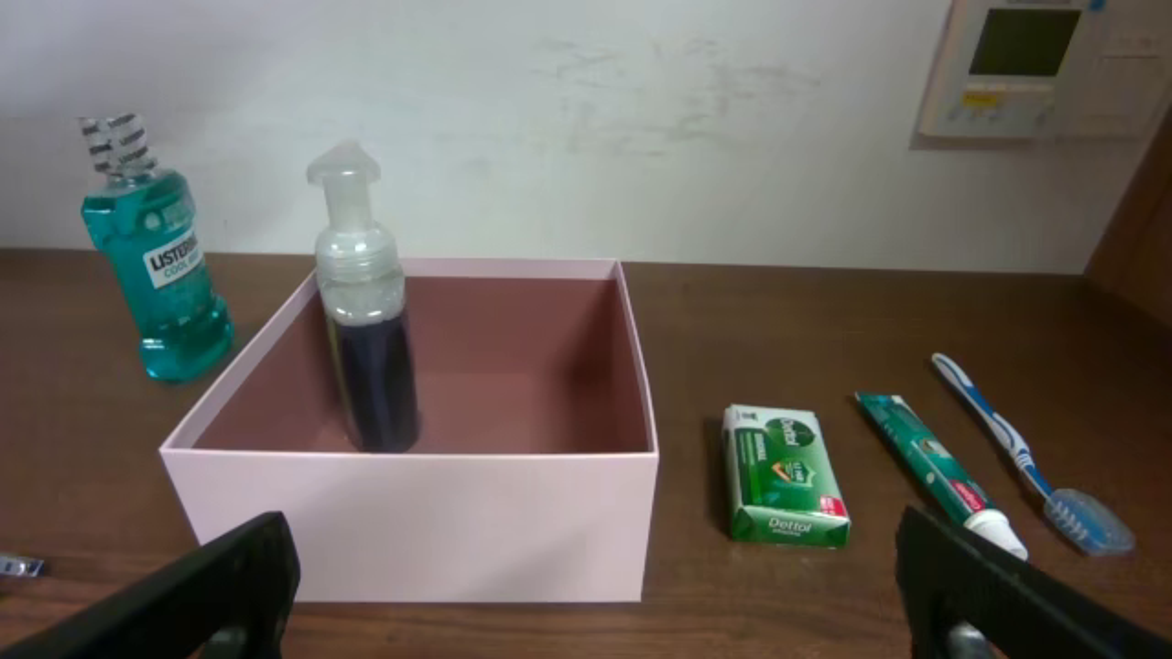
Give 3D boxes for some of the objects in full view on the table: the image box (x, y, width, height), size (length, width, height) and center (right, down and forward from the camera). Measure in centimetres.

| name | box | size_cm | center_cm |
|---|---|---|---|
| green Dettol soap box | [722, 405, 128, 142] | [8.0, 5.6, 2.9] | [10.6, 8.3, 33.4] |

